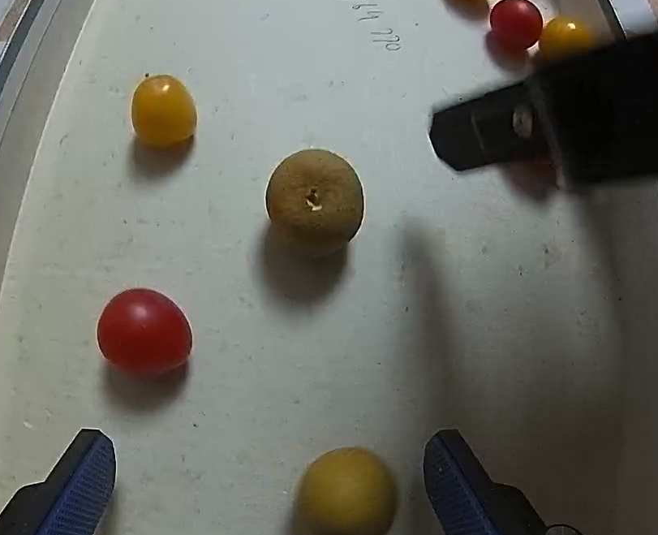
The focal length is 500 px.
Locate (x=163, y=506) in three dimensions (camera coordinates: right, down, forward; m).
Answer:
(-0.043, 0.064, 0.117)

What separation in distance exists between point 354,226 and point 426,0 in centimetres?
11.7

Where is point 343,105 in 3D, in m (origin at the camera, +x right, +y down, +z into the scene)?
(0.006, -0.053, 0.159)

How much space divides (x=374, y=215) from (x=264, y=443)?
0.236 feet

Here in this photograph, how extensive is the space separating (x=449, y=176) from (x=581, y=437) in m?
0.091

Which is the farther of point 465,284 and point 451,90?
point 451,90

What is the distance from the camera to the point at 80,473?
0.282 ft

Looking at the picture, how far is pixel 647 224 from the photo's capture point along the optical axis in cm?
14.0

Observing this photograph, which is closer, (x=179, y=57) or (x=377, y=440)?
(x=377, y=440)

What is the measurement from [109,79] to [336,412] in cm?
13.5

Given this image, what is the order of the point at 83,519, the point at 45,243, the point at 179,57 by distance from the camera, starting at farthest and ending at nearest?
the point at 179,57 → the point at 45,243 → the point at 83,519

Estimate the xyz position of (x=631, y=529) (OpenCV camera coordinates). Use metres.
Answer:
(0.098, 0.078, 0.120)

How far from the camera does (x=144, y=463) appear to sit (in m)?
0.120

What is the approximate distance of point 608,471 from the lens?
13.3 centimetres

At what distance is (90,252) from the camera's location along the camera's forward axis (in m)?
0.137

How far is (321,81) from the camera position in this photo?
161 millimetres

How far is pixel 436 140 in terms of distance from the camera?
12.7 centimetres

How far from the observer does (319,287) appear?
0.139 metres

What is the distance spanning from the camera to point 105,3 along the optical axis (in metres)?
0.170

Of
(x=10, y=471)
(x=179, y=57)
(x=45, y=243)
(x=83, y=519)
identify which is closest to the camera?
(x=83, y=519)

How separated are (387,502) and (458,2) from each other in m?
0.185

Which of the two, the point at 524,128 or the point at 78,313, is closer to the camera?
the point at 524,128

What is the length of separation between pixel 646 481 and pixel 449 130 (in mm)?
118
